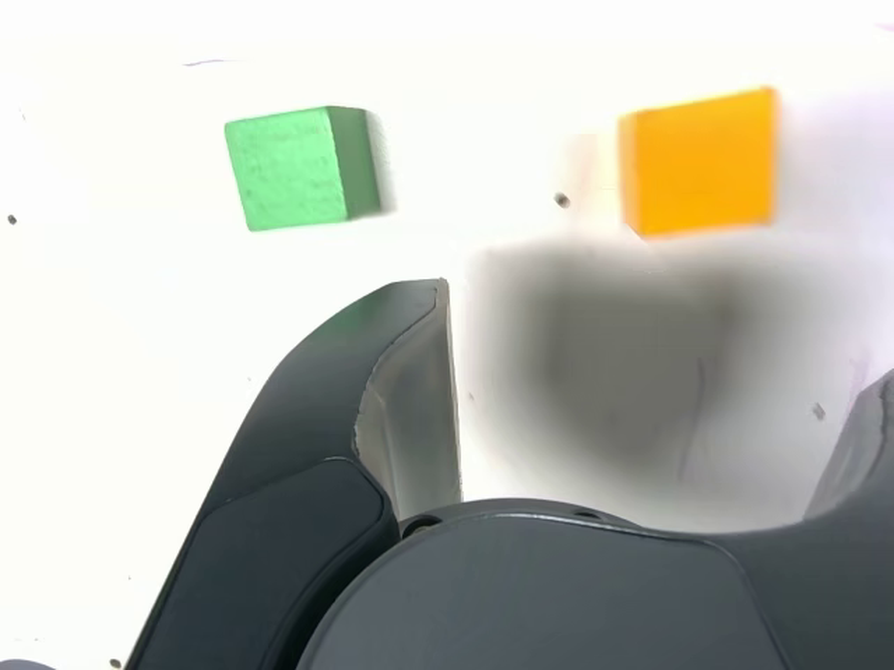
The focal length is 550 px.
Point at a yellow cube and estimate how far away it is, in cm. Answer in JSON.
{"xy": [696, 159], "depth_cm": 16.7}
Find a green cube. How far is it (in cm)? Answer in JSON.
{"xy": [302, 164], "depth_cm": 18.9}
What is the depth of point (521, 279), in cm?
23.1
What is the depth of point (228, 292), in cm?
25.8
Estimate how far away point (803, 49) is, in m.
0.185
